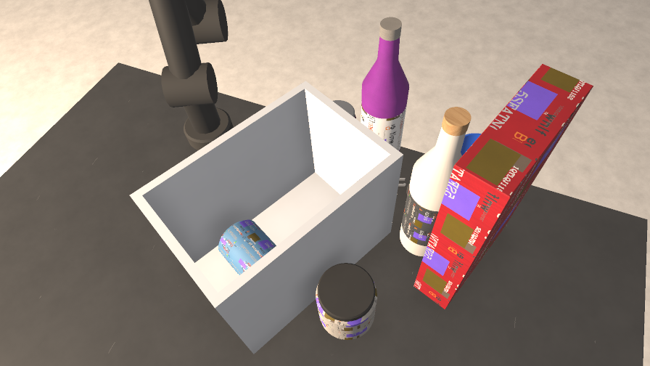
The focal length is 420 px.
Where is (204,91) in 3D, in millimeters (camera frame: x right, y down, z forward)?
(-213, -162, 746)

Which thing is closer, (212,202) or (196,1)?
(212,202)

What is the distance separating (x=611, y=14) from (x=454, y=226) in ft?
7.011

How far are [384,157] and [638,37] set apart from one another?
6.538 feet

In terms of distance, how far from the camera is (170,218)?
0.609 meters

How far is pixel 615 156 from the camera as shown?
1.556m

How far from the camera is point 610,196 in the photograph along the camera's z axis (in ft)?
4.800

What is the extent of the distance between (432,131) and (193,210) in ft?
4.034

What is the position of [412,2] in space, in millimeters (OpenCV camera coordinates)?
(445, -918, 2152)

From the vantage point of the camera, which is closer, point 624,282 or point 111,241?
point 624,282

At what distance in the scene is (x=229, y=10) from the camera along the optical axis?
219.5 cm

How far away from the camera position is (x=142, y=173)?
84.3 cm

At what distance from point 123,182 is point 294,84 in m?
1.144

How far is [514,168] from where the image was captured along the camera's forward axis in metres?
0.407

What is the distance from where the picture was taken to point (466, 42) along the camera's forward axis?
77.04 inches

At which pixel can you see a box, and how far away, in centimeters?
(496, 179), 40.1 centimeters

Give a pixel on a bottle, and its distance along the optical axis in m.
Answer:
(432,181), 0.551 m

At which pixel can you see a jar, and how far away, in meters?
(346,301), 0.573 meters

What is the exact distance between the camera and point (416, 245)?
0.685 m

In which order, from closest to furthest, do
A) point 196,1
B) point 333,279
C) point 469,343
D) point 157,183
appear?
point 157,183, point 333,279, point 469,343, point 196,1
